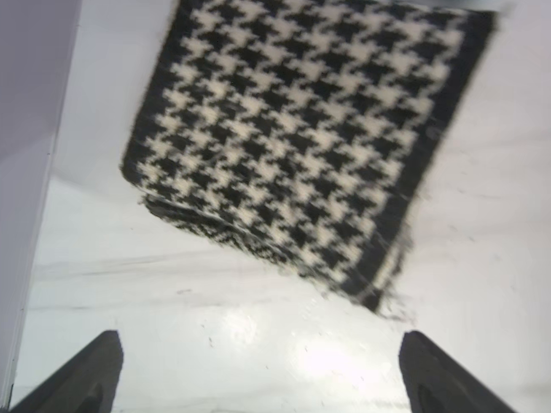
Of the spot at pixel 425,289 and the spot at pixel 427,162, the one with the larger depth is the spot at pixel 425,289.
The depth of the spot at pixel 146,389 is 28 centimetres.
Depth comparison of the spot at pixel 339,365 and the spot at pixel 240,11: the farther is the spot at pixel 339,365.
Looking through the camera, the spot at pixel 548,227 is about 21 centimetres away.
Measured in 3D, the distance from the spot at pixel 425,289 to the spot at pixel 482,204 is 7 centimetres.
